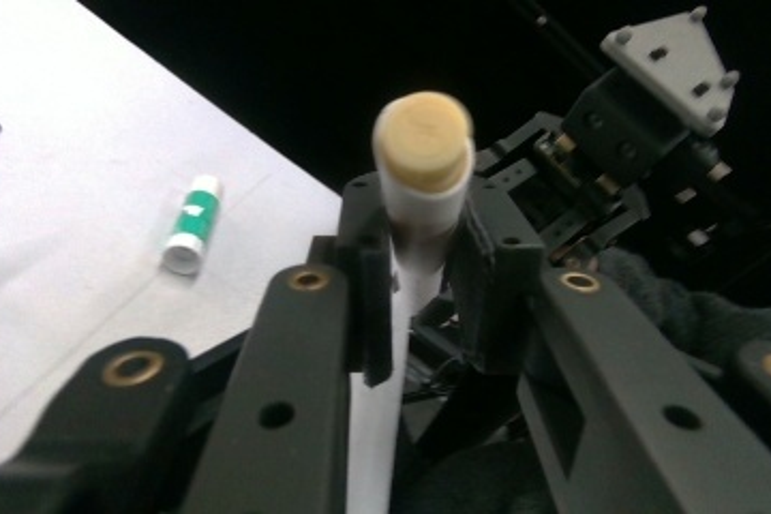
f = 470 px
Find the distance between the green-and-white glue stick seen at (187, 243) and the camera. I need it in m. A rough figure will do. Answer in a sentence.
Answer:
Along the camera's viewing axis, the green-and-white glue stick seen at (187, 243) is 0.31 m out.
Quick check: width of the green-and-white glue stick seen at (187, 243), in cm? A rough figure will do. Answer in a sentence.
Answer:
Edge to edge, the green-and-white glue stick seen at (187, 243) spans 2 cm.
